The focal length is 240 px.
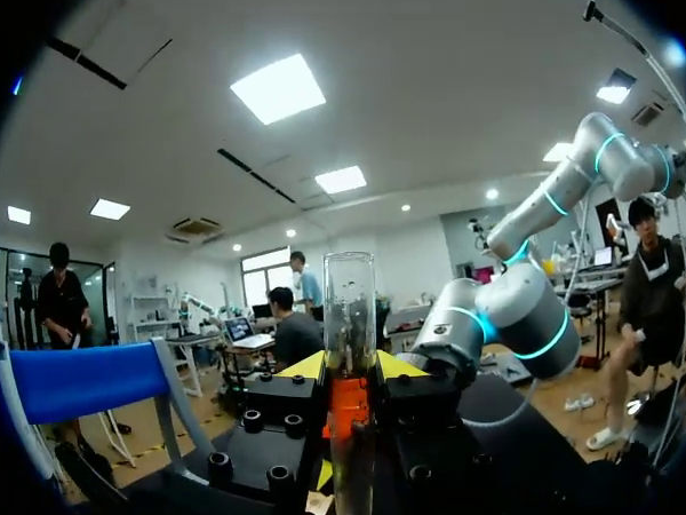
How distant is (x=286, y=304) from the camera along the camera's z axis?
5.969ft

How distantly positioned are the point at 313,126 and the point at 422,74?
1125 mm

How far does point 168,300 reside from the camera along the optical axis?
388.7 cm

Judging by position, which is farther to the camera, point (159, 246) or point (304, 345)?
point (159, 246)

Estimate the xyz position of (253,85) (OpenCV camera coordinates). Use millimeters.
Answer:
(-660, -1253, 1352)

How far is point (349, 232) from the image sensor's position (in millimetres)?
5568

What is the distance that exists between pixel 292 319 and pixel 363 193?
267.0 cm

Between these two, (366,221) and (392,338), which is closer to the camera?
(392,338)

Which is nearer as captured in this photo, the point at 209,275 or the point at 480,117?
the point at 480,117

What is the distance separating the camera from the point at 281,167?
270.6 centimetres

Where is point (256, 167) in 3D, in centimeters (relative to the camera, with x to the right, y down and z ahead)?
(-100.8, -104.8, 257.3)

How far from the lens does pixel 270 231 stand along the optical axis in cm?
461.8

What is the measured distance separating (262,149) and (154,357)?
2487 millimetres

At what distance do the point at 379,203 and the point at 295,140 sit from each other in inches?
87.11

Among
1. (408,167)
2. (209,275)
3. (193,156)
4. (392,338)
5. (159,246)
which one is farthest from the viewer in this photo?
(209,275)

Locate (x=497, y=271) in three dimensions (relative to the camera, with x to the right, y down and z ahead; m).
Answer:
(3.441, 0.304, 4.620)

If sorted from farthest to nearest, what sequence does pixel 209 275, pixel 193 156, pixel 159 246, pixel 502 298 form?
pixel 209 275 > pixel 159 246 > pixel 193 156 > pixel 502 298

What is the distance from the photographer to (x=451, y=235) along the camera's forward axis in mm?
5144

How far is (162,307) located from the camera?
375.8 cm

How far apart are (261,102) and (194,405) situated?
120.94 inches

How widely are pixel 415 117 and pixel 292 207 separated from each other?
97.67 inches

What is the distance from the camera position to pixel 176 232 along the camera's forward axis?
3.72m

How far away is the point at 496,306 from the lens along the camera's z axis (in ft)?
0.85
